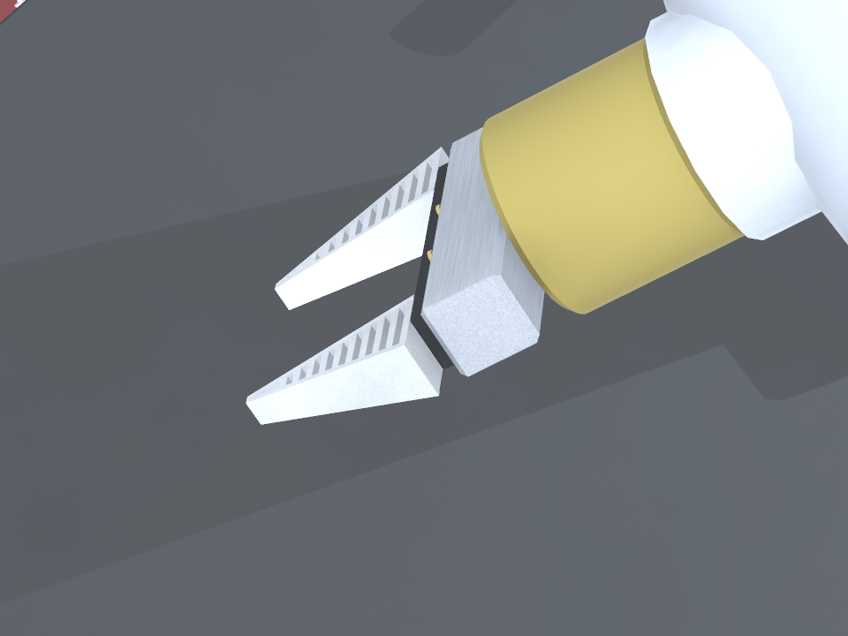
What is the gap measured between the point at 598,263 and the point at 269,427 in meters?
0.416

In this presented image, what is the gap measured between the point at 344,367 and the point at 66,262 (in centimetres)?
45.0

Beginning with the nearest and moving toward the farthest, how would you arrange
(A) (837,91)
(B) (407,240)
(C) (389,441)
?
(A) (837,91) → (B) (407,240) → (C) (389,441)

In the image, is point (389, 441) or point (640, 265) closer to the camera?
point (640, 265)

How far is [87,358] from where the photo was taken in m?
1.677

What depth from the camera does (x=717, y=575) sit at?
163.5 centimetres

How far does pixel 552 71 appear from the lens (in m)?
1.736

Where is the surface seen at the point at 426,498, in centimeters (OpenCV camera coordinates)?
(0.1, 7.7, 165.0)

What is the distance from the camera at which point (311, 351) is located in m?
1.679

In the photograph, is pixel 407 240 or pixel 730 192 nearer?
pixel 730 192

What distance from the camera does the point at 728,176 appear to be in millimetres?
1247

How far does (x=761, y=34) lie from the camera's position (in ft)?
4.044

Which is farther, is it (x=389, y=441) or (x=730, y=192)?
(x=389, y=441)

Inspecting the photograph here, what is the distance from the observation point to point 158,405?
1668mm

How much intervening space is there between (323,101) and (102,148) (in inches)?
4.00

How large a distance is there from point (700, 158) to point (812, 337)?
0.448 meters

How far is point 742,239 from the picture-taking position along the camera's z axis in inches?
66.98

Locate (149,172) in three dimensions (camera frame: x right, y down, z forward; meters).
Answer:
(-0.122, -0.065, 1.715)

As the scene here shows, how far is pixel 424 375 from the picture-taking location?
125.4 centimetres

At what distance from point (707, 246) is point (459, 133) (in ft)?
1.501

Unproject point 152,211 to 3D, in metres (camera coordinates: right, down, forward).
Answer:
(-0.120, -0.047, 1.707)

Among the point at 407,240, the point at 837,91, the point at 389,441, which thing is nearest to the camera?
the point at 837,91

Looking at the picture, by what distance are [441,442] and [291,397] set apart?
377 millimetres
